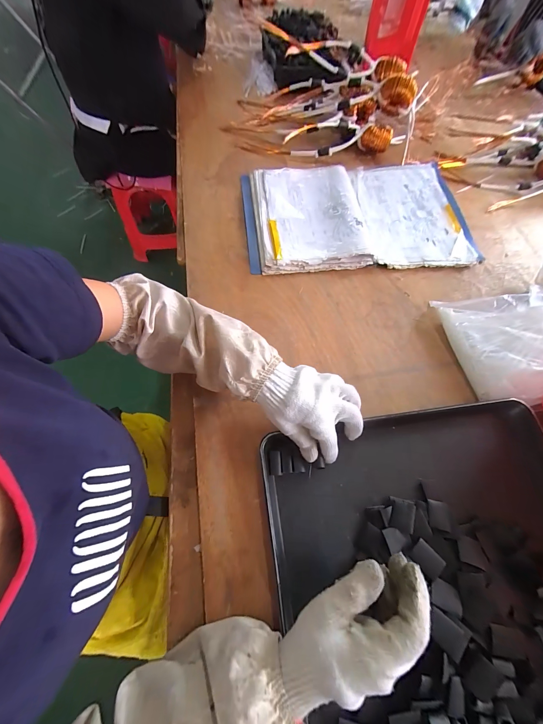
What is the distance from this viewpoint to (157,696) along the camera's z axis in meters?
0.243

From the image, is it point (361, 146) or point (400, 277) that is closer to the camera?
point (400, 277)

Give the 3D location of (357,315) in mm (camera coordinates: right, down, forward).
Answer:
(155, -83, 476)

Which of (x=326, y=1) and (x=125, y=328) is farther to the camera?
(x=326, y=1)

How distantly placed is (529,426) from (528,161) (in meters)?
0.731

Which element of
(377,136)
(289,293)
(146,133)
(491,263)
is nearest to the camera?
(289,293)

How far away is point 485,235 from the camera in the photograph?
22.84 inches

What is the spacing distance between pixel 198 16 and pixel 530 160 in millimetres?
1019

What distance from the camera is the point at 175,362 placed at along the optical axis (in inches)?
14.00

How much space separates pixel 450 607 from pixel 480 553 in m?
0.071

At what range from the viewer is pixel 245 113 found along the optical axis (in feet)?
2.438

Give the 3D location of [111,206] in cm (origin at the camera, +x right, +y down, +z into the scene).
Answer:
(-105.7, -102.5, 174.4)

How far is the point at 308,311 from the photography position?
472 millimetres

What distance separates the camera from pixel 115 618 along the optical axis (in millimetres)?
344

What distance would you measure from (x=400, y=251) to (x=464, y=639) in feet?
1.885

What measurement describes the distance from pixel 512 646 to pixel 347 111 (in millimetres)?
992

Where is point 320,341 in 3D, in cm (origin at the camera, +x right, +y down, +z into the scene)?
(8.4, -3.5, 45.3)

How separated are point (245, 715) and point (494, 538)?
320 mm

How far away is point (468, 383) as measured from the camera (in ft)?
1.384

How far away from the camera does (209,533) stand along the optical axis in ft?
1.069

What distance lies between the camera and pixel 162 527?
412 millimetres

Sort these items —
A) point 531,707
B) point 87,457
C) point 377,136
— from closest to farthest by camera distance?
1. point 87,457
2. point 531,707
3. point 377,136

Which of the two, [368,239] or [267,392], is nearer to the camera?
[267,392]
